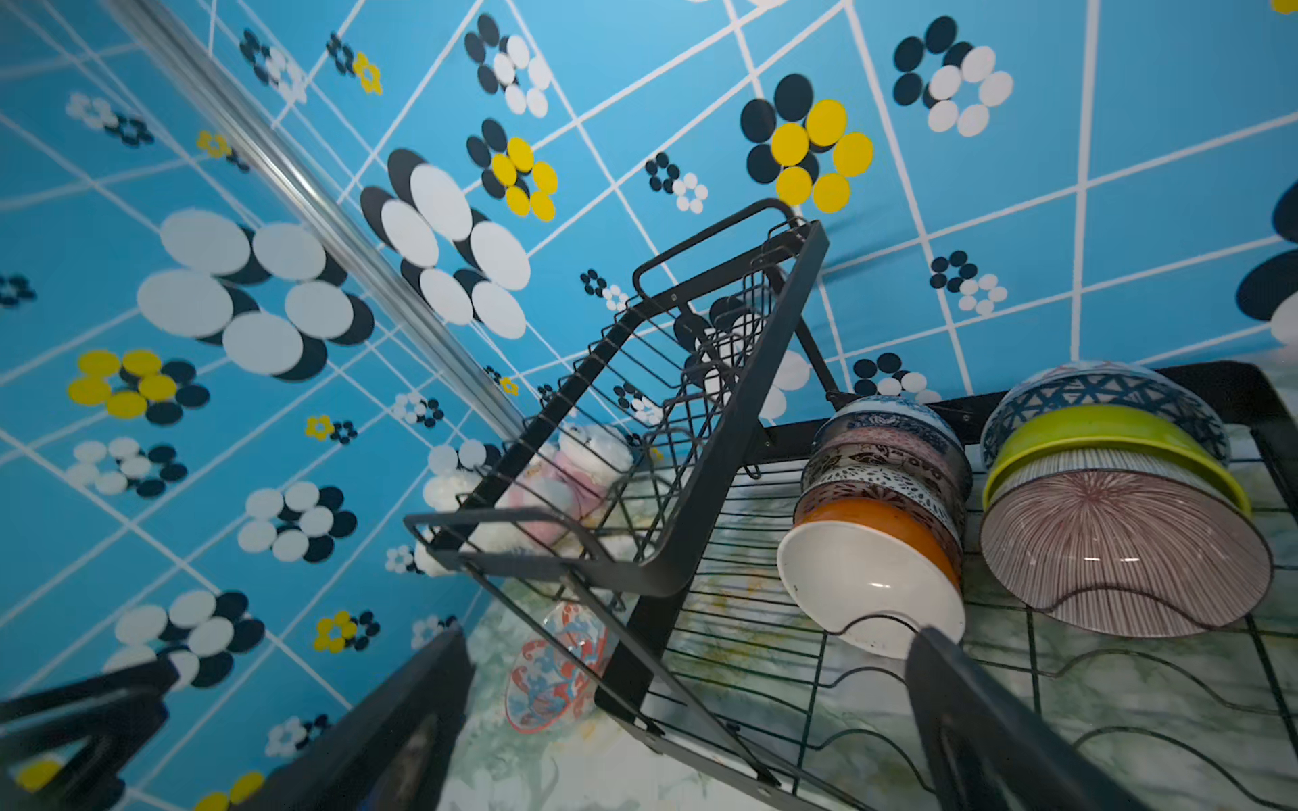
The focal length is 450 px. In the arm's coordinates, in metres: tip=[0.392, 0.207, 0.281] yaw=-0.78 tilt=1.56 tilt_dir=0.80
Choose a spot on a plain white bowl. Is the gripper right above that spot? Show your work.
Plain white bowl: pixel (871, 583)
Going straight down, the gripper lands: below the picture
Error right in the picture ~ 0.028 m
Error up in the picture ~ 0.179 m
Picture right, in the arm's axes = (cos(yaw), sin(yaw)) = (cos(-0.78), sin(-0.78)) = (0.711, -0.703)
Picture up, in the arm's axes = (-sin(yaw), cos(yaw)) = (0.703, 0.711)
Move = error right * picture right + error up * picture up = 0.028 * (0.711, -0.703) + 0.179 * (0.703, 0.711) = (0.146, 0.108) m
New position = tip + move = (0.392, 0.207) + (0.146, 0.108) = (0.538, 0.315) m
Length of the move = sqrt(0.146**2 + 0.108**2) = 0.182 m
Lined up (within 0.02 m)? 0.182 >= 0.02, so no
